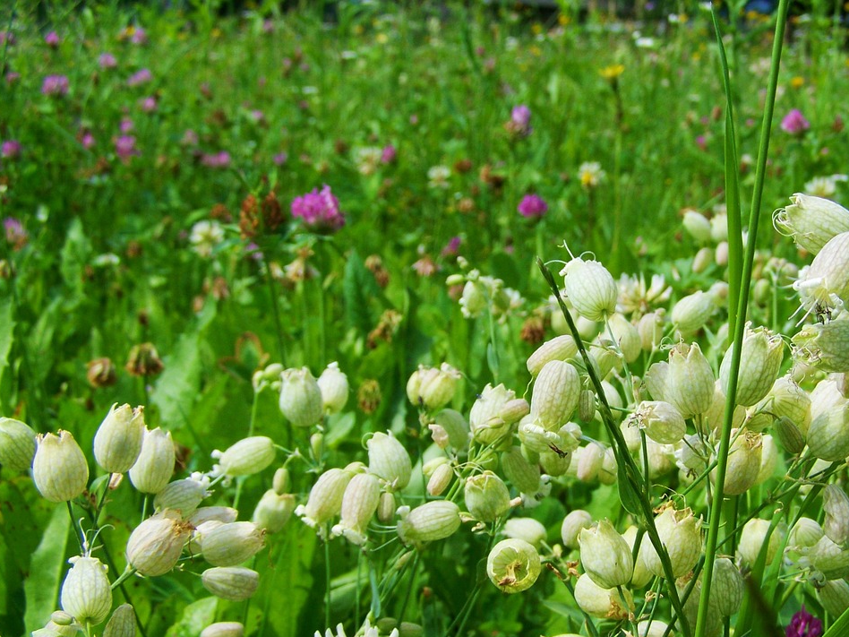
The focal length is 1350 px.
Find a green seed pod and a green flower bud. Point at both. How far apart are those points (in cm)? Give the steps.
Green seed pod: at (813, 221), depth ≈ 26.9 cm
Green flower bud: at (60, 468), depth ≈ 27.2 cm
Gap in the image plane ≈ 15.9 cm
Depth gap = 27.2 − 26.9 = 0.3 cm
Total distance = √(gap in the image plane² + depth gap²) = √(15.9² + 0.3²) = 15.9 cm
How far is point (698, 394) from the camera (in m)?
0.26
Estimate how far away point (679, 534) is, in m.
0.25
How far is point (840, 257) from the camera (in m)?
0.25
